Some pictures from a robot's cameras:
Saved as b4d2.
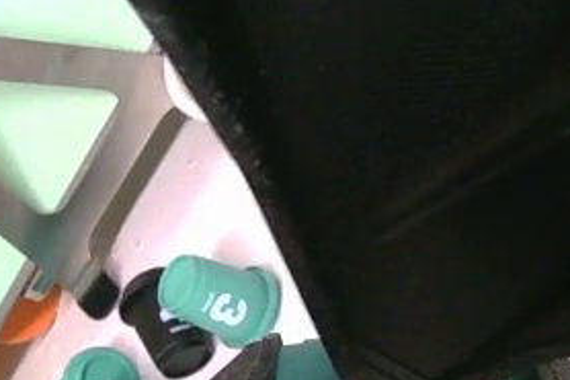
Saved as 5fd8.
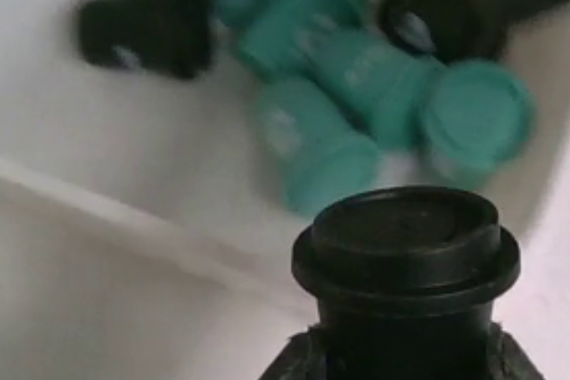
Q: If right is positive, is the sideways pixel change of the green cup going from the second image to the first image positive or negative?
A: Negative
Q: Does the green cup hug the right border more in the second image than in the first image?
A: Yes
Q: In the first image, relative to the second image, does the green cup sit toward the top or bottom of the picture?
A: Bottom
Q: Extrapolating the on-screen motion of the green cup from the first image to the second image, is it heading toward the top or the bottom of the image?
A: The top
